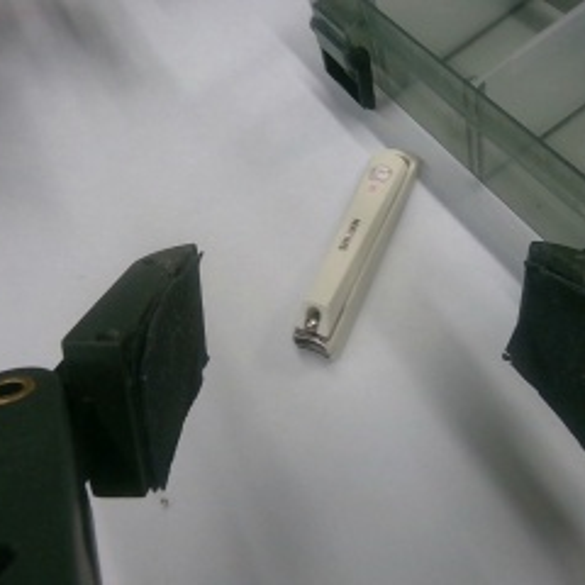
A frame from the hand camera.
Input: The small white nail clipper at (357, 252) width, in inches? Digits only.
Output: 0.6
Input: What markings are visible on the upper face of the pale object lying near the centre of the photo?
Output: It bears a short line of dark lettering and a small pinkish printed design near one end.
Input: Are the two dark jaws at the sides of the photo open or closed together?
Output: The jaws are open, with a wide gap between them.
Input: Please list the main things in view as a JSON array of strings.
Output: ["nail clipper", "gripper jaws", "clear plastic container", "white surface"]
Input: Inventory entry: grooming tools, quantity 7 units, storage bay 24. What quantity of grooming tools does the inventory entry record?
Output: The entry records a quantity of 7 units.
